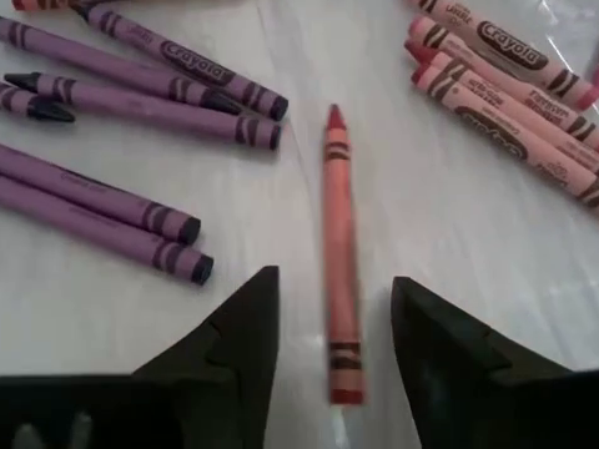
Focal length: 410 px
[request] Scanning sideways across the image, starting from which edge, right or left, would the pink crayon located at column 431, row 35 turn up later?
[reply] left
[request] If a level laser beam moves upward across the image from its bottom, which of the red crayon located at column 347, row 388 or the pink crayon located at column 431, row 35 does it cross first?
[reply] the red crayon
